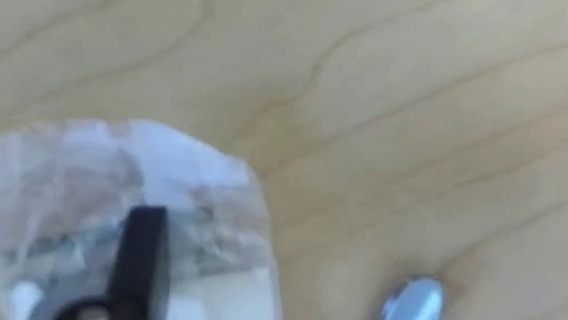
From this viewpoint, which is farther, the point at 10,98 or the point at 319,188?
the point at 319,188

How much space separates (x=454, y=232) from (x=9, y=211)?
95mm

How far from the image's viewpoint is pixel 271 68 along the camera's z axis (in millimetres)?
158

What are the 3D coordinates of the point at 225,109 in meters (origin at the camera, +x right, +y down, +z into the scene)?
(-0.012, -0.010, 0.159)

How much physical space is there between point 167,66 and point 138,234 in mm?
33

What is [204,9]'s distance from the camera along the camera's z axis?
15.1 centimetres

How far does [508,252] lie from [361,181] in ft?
0.134

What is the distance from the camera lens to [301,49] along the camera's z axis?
15.9cm

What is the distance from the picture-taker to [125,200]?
0.516 feet

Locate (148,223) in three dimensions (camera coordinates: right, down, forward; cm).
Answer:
(-2.5, 1.2, 14.6)

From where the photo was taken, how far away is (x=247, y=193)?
0.164m

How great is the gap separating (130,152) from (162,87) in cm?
1.4

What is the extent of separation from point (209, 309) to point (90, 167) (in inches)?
1.54

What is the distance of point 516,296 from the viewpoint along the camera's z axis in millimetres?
191

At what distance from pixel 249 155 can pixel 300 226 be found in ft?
0.066

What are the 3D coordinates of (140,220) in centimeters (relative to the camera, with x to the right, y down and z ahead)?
(-2.6, 1.1, 14.7)

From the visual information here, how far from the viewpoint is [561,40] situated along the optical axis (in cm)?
17.2

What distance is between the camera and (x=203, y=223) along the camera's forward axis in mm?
163

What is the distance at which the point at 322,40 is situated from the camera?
15.9 centimetres

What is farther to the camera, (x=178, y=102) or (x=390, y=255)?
(x=390, y=255)
